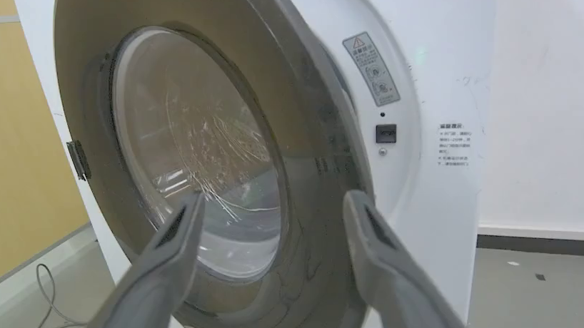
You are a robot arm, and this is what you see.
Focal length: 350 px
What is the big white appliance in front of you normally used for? Washing clothes
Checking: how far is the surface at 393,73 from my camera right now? The surface at 393,73 sits about 377 mm away.
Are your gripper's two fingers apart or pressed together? Apart
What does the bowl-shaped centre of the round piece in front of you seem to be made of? It seems to be made of clear glass or transparent plastic.
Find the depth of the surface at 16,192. 967 mm.
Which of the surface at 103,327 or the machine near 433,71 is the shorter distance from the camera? The surface at 103,327, I think.
